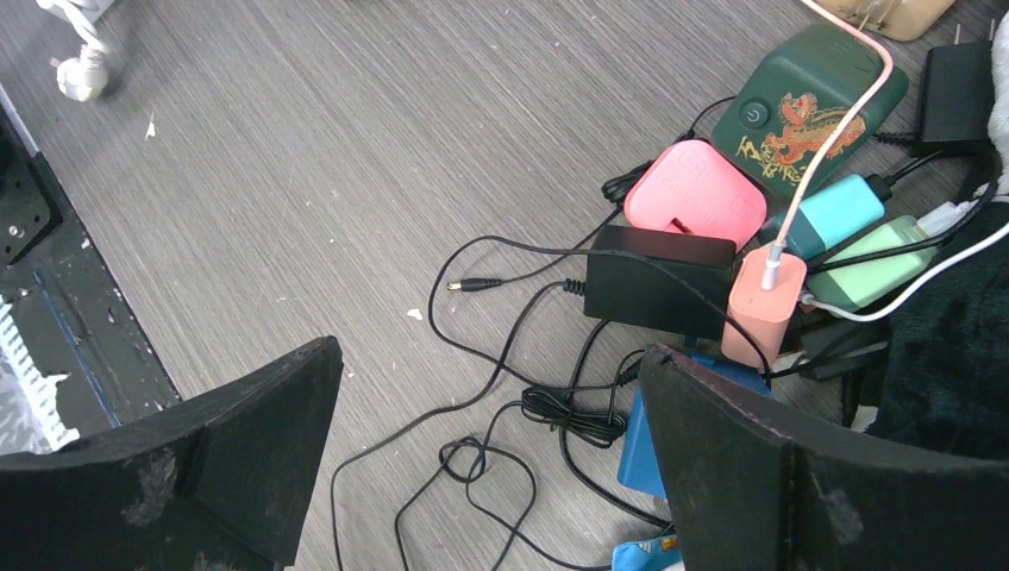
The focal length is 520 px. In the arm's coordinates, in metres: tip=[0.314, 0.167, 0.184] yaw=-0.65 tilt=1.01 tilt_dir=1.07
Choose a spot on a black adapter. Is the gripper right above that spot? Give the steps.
Black adapter: at (958, 86)
Going straight down, the gripper lands at: (558, 352)
Gap right in the image ≈ 0.200 m
Gap up in the image ≈ 0.126 m
Image right, in the arm's axes = (cos(yaw), sin(yaw)) = (cos(-0.65), sin(-0.65)) = (0.796, -0.605)
Image up, in the arm's axes = (-sin(yaw), cos(yaw)) = (0.605, 0.796)
Move = gap right × image right + gap up × image up = 0.200 × (0.796, -0.605) + 0.126 × (0.605, 0.796) = (0.235, -0.021) m
Target = tip + move = (0.314, 0.167) + (0.235, -0.021) = (0.549, 0.146) m
Length of the move = √(0.235² + (-0.021)²) = 0.236 m
Lined up (within 0.02 m)? 0.236 ≥ 0.02, so no
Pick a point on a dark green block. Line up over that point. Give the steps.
Dark green block: at (810, 77)
Going straight down, the gripper lands at: (558, 352)
Gap right in the image ≈ 0.121 m
Gap up in the image ≈ 0.117 m
Image right, in the arm's axes = (cos(yaw), sin(yaw)) = (cos(-0.65), sin(-0.65)) = (0.796, -0.605)
Image up, in the arm's axes = (-sin(yaw), cos(yaw)) = (0.605, 0.796)
Move = gap right × image right + gap up × image up = 0.121 × (0.796, -0.605) + 0.117 × (0.605, 0.796) = (0.167, 0.020) m
Target = tip + move = (0.314, 0.167) + (0.167, 0.020) = (0.481, 0.187) m
Length of the move = √(0.167² + 0.020²) = 0.168 m
Lined up to begin with (within 0.02 m)? 0.168 ≥ 0.02, so no
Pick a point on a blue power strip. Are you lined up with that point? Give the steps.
Blue power strip: at (639, 476)
Going straight down, the gripper lands at: (558, 352)
Gap right in the image ≈ 0.044 m
Gap up in the image ≈ -0.058 m
Image right, in the arm's axes = (cos(yaw), sin(yaw)) = (cos(-0.65), sin(-0.65)) = (0.796, -0.605)
Image up, in the arm's axes = (-sin(yaw), cos(yaw)) = (0.605, 0.796)
Move = gap right × image right + gap up × image up = 0.044 × (0.796, -0.605) + (-0.058) × (0.605, 0.796) = (0.000, -0.073) m
Target = tip + move = (0.314, 0.167) + (0.000, -0.073) = (0.314, 0.094) m
Length of the move = √(0.000² + (-0.073)²) = 0.073 m
Lined up (within 0.02 m)? 0.073 ≥ 0.02, so no
